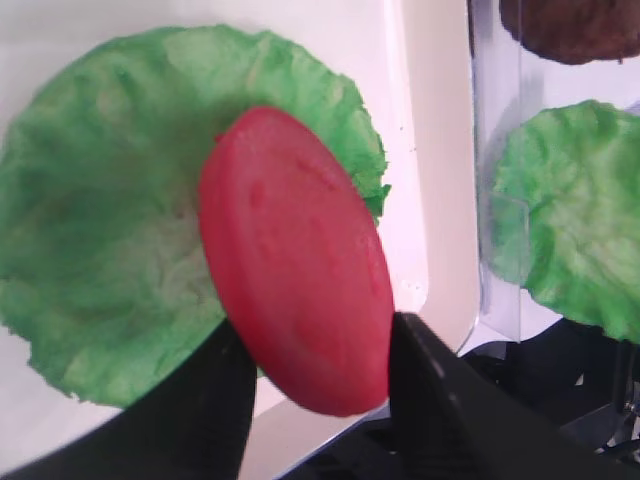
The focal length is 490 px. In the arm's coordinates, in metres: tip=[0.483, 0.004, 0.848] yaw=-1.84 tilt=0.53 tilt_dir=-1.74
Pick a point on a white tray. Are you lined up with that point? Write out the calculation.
White tray: at (403, 49)
Going straight down, the gripper lands at: (325, 331)
Error right in the image ≈ 0.072 m
Error up in the image ≈ 0.066 m
Image right, in the arm's axes = (cos(yaw), sin(yaw)) = (cos(-1.84), sin(-1.84)) = (-0.266, -0.964)
Image up, in the arm's axes = (-sin(yaw), cos(yaw)) = (0.964, -0.266)
Move = error right × image right + error up × image up = 0.072 × (-0.266, -0.964) + 0.066 × (0.964, -0.266) = (0.044, -0.087) m
Goal = tip + move = (0.483, 0.004) + (0.044, -0.087) = (0.527, -0.083) m
Length of the move = √(0.044² + (-0.087)²) = 0.097 m
Lined up (within 0.02 m)? 0.097 ≥ 0.02, so no
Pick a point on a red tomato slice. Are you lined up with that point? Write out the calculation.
Red tomato slice: at (294, 249)
Going straight down, the gripper lands at: (325, 331)
Error right in the image ≈ -0.010 m
Error up in the image ≈ 0.023 m
Image right, in the arm's axes = (cos(yaw), sin(yaw)) = (cos(-1.84), sin(-1.84)) = (-0.266, -0.964)
Image up, in the arm's axes = (-sin(yaw), cos(yaw)) = (0.964, -0.266)
Move = error right × image right + error up × image up = -0.010 × (-0.266, -0.964) + 0.023 × (0.964, -0.266) = (0.025, 0.004) m
Goal = tip + move = (0.483, 0.004) + (0.025, 0.004) = (0.508, 0.008) m
Length of the move = √(0.025² + 0.004²) = 0.025 m
Lined up (within 0.02 m)? 0.025 ≥ 0.02, so no
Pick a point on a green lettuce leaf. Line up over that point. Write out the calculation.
Green lettuce leaf: at (570, 164)
Going straight down, the gripper lands at: (325, 331)
Error right in the image ≈ 0.149 m
Error up in the image ≈ 0.017 m
Image right, in the arm's axes = (cos(yaw), sin(yaw)) = (cos(-1.84), sin(-1.84)) = (-0.266, -0.964)
Image up, in the arm's axes = (-sin(yaw), cos(yaw)) = (0.964, -0.266)
Move = error right × image right + error up × image up = 0.149 × (-0.266, -0.964) + 0.017 × (0.964, -0.266) = (-0.023, -0.148) m
Goal = tip + move = (0.483, 0.004) + (-0.023, -0.148) = (0.460, -0.144) m
Length of the move = √((-0.023)² + (-0.148)²) = 0.150 m
Lined up before the move (within 0.02 m)? 0.150 ≥ 0.02, so no
